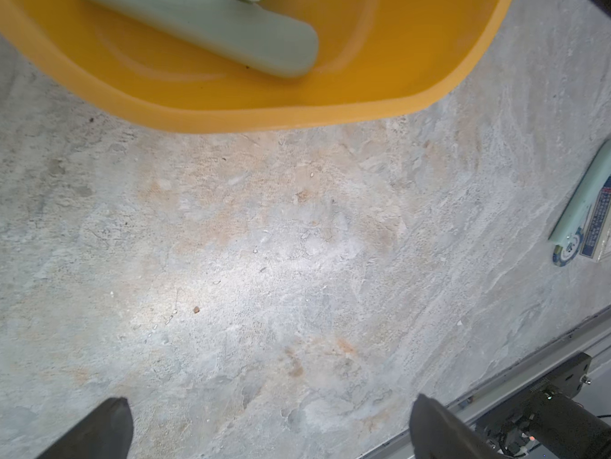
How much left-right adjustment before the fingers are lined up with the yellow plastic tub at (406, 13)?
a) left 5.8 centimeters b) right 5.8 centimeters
b
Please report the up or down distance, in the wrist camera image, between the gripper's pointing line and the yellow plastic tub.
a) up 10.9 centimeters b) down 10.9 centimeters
a
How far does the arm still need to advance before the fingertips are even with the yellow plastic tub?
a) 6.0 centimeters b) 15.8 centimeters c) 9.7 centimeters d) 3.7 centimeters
c
